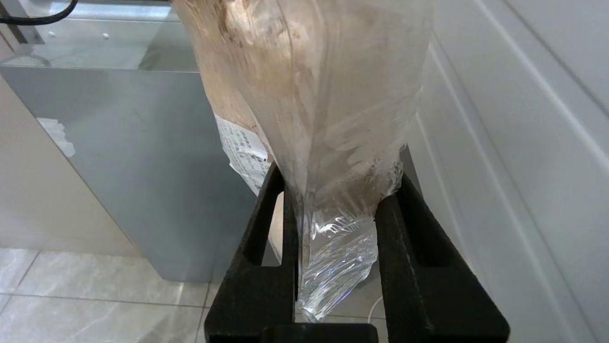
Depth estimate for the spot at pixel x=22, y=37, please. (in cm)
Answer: roughly 56.9 centimeters
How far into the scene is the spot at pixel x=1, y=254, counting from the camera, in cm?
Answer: roughly 112.7 centimeters
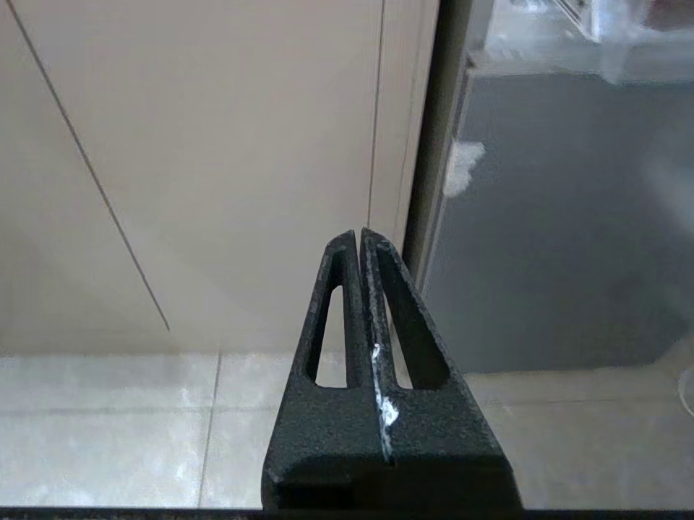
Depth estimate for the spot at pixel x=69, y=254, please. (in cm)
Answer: roughly 86.6 centimeters
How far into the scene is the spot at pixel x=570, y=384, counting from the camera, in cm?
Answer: roughly 116.1 centimeters
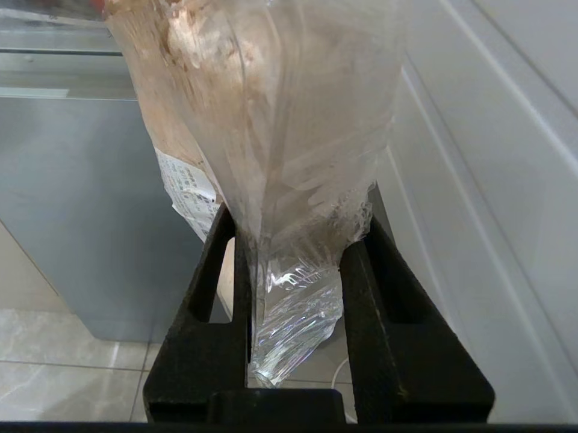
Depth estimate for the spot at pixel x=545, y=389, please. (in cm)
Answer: roughly 16.9 centimeters
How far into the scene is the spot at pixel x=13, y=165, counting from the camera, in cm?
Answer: roughly 55.6 centimeters
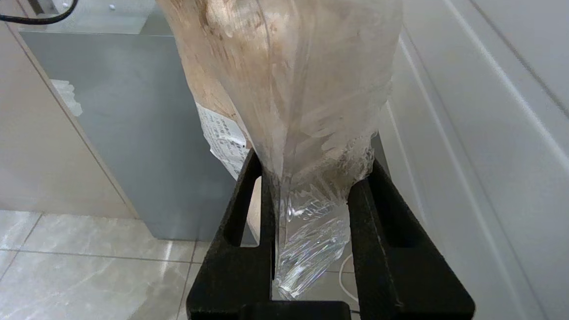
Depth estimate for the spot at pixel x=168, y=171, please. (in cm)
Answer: roughly 82.6 centimeters
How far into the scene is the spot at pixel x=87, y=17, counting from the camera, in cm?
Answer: roughly 57.2 centimeters
